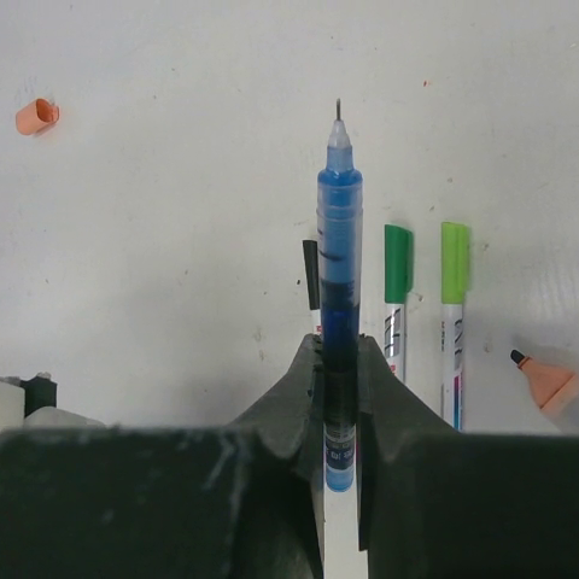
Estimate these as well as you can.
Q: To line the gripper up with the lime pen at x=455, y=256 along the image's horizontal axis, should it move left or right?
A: right
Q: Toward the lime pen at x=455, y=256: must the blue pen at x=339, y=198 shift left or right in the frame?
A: right
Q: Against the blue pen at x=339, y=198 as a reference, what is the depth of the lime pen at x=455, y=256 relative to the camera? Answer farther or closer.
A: farther
